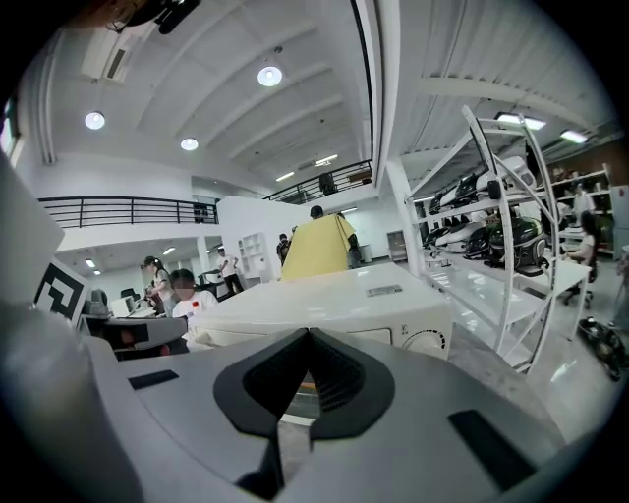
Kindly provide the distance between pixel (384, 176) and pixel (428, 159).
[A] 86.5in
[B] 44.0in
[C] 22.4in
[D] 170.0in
B
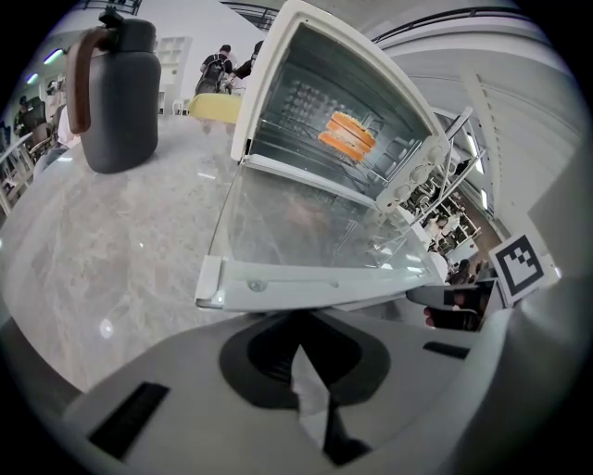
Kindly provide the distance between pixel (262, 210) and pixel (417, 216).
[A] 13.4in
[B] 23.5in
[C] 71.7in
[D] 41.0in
C
